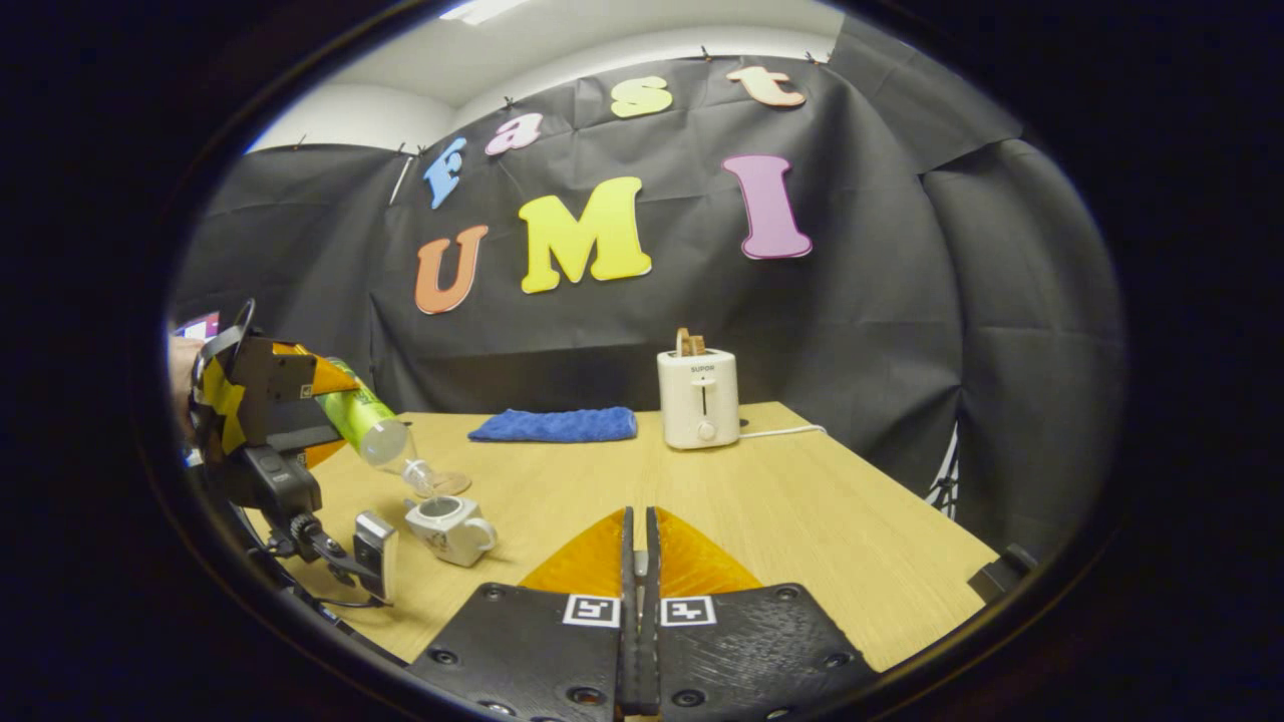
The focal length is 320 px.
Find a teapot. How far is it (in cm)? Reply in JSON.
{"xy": [448, 528], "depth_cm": 18.9}
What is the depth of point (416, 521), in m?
0.187
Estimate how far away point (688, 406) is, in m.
0.493
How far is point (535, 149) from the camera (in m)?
0.776
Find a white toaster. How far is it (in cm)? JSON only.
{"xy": [699, 398], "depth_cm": 48.7}
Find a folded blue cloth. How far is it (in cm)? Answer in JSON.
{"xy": [555, 424], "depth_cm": 64.5}
